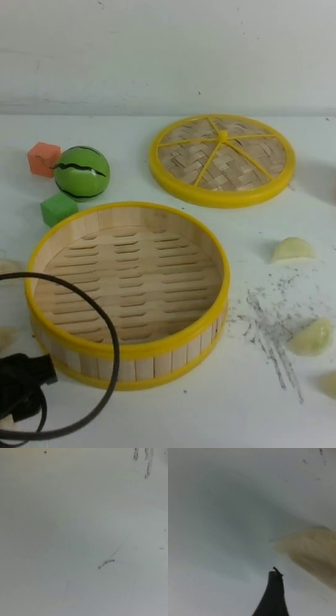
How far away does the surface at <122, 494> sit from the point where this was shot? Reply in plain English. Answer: Relative to the camera, the surface at <122, 494> sits at a depth of 26.2 cm.
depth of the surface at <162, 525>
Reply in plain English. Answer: The surface at <162, 525> is at a depth of 24.2 cm.
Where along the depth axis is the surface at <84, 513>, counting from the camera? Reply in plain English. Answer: Seen from the camera, the surface at <84, 513> lies at a depth of 27.3 cm.
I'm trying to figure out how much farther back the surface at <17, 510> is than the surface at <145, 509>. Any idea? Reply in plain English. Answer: Behind the surface at <145, 509>, at a greater camera distance, sits the surface at <17, 510>, by 5.4 cm.
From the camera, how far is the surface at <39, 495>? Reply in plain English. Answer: In this image, the depth of the surface at <39, 495> is roughly 29.7 cm.
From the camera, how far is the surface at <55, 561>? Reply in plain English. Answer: The surface at <55, 561> lies at roughly 27.6 cm from the camera.
